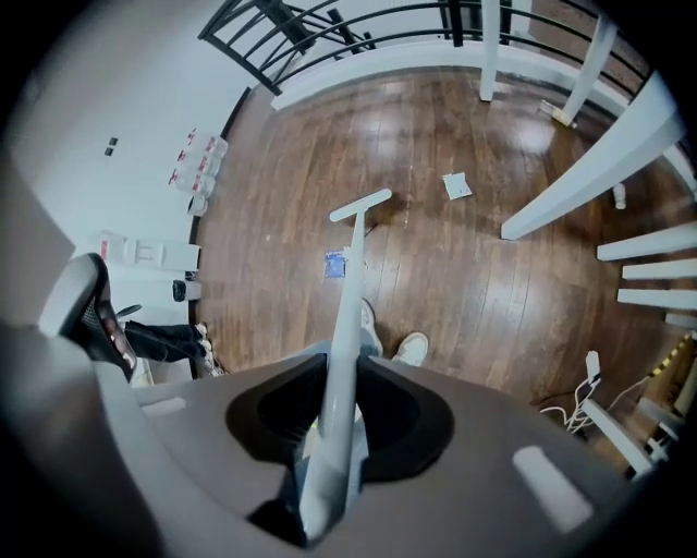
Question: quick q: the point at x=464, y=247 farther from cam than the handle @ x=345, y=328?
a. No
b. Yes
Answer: b

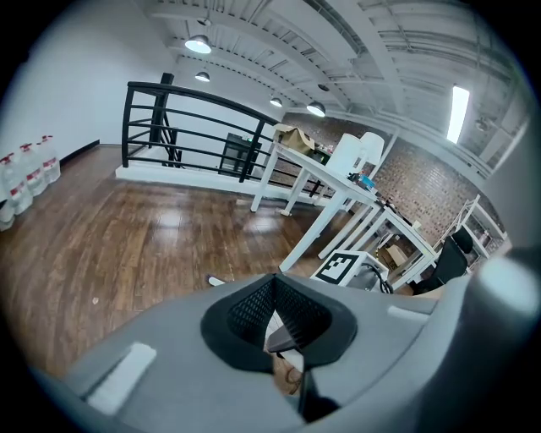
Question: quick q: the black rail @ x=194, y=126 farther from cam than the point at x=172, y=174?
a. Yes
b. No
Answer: a

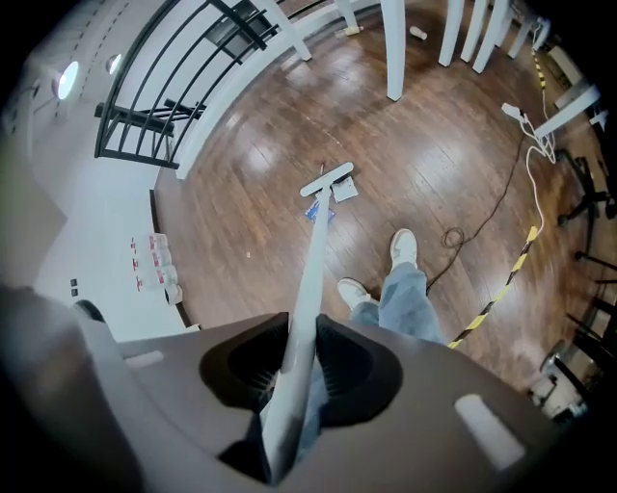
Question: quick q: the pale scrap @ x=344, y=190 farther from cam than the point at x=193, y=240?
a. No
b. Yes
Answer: a

